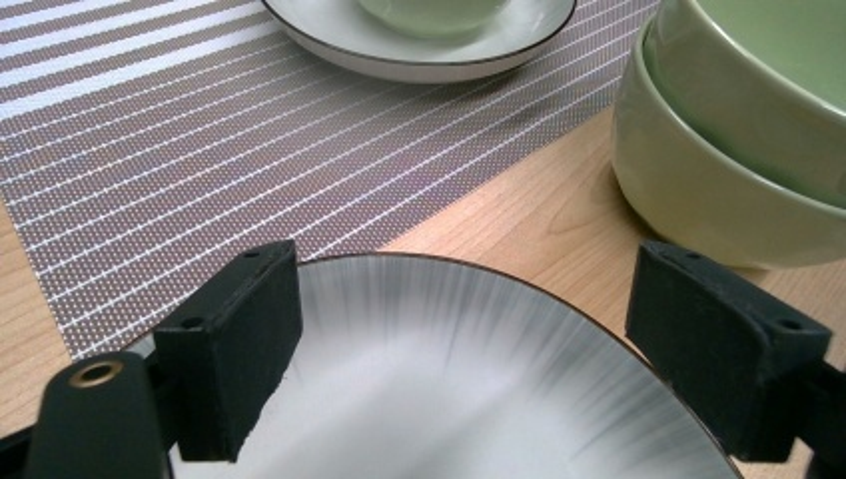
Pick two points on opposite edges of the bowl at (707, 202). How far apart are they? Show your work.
Physical size ≈ 8.9 cm
Edge pixels: (617, 94), (798, 266)
Size in the image = √((798 - 617)² + (266 - 94)²) = 250 px
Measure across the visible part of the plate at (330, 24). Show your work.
Physical size ≈ 12.2 cm
Edge pixels: (296, 41), (549, 41)
Size in the image = 549 - 296 = 253 px
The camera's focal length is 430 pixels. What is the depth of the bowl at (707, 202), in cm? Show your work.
Depth = focal length · physical size / size in the image = 430 · 8.9 / 250 = 15.3 cm
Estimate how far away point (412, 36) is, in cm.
23.8
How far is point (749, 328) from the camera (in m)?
0.066
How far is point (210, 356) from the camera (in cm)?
6.3
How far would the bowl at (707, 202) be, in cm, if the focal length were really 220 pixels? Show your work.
Depth = focal length · physical size / size in the image = 220 · 8.9 / 250 = 7.8 cm
